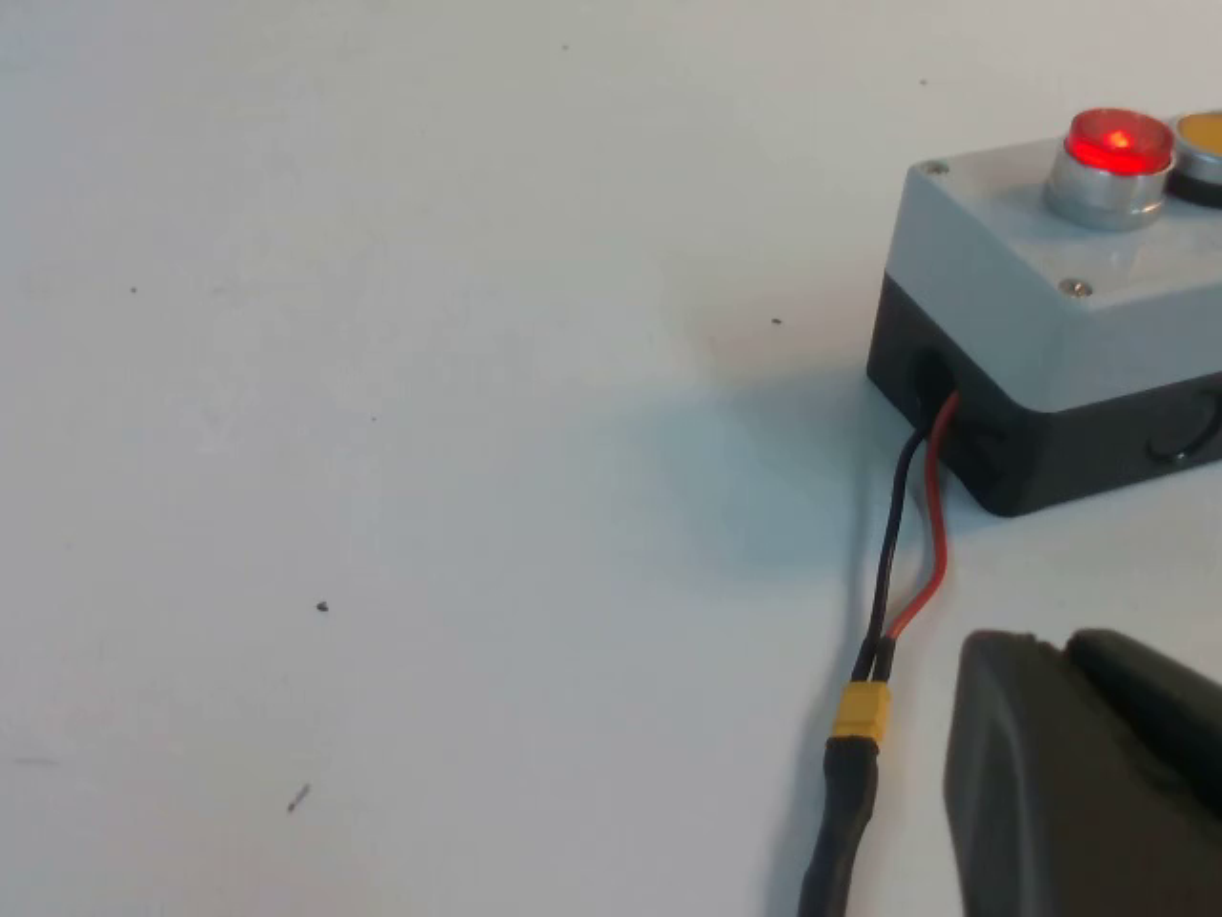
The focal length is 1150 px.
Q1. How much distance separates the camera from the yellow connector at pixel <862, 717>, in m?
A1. 0.248 m

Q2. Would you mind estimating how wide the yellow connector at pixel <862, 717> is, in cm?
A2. 1.1 cm

